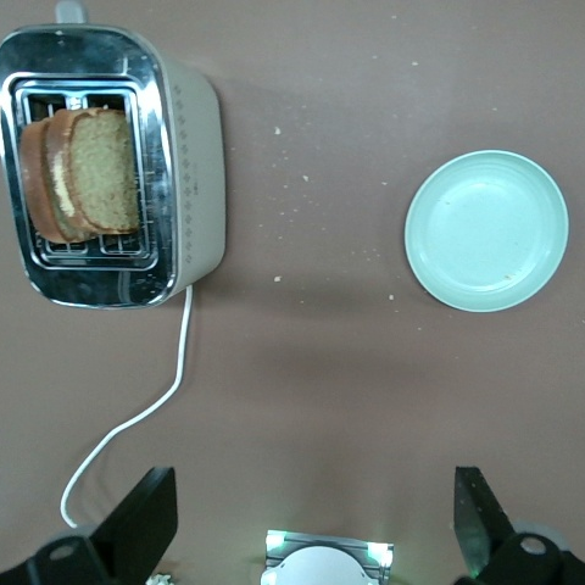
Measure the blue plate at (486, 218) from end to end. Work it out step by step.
True size ≈ 19.7 cm
Endpoints: (427, 290), (545, 171)
Size in the image = √((545 − 427)² + (290 − 171)²) = 168 px
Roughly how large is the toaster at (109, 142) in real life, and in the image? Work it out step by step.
True size ≈ 24.3 cm
Endpoints: (98, 25), (126, 308)
Size in the image = √((126 − 98)² + (308 − 25)²) = 284 px
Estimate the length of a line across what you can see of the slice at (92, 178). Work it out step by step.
True size ≈ 9.9 cm
Endpoints: (86, 109), (97, 231)
Size in the image = √((97 − 86)² + (231 − 109)²) = 122 px
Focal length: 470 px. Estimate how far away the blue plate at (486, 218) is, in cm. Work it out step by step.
Depth = focal length × true size / size in the image = 470 × 19.7 / 168 = 55.1 cm
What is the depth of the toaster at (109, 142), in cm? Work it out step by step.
Depth = focal length × true size / size in the image = 470 × 24.3 / 284 = 40.2 cm
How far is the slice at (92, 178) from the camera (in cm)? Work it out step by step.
Depth = focal length × true size / size in the image = 470 × 9.9 / 122 = 38.1 cm
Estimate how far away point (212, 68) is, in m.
0.558
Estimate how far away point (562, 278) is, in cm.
60.8
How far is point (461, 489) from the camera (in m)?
0.142
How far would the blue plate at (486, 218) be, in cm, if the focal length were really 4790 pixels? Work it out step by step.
Depth = focal length × true size / size in the image = 4790 × 19.7 / 168 = 561.7 cm
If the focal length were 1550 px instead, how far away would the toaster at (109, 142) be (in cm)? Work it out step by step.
Depth = focal length × true size / size in the image = 1550 × 24.3 / 284 = 132.6 cm
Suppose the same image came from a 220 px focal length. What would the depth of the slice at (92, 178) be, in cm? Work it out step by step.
Depth = focal length × true size / size in the image = 220 × 9.9 / 122 = 17.9 cm
